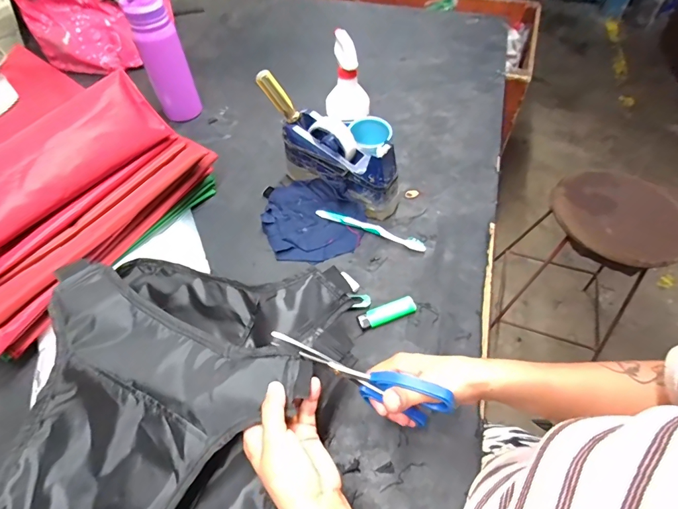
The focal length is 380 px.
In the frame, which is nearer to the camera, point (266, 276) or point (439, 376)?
point (439, 376)

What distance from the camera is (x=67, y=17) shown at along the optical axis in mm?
833

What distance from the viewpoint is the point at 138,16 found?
0.672m

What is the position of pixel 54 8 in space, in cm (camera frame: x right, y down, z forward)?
(-61.0, -52.6, 82.2)

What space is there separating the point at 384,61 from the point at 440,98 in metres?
0.197

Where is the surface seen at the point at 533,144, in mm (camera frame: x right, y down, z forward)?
(1047, -592, 2056)

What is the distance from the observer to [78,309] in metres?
0.422

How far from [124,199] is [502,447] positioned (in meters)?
0.607

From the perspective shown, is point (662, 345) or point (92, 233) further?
point (662, 345)

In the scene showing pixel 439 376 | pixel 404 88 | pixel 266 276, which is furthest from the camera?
pixel 404 88

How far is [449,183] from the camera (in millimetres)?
679

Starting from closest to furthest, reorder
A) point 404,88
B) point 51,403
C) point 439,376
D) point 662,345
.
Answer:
point 439,376
point 51,403
point 404,88
point 662,345

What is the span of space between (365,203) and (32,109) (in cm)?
56.2

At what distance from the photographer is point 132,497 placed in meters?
0.351

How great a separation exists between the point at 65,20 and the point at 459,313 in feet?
3.325

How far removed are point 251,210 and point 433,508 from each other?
491 millimetres

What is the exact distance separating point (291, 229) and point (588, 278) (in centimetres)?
130.4

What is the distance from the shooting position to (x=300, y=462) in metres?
0.313

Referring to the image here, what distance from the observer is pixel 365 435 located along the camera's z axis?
0.438 m

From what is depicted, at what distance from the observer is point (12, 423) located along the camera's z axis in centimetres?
45.3

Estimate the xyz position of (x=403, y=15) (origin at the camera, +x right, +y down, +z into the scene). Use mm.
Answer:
(169, -624, 1002)

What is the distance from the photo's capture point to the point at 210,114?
82.0 centimetres

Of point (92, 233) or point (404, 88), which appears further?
point (404, 88)
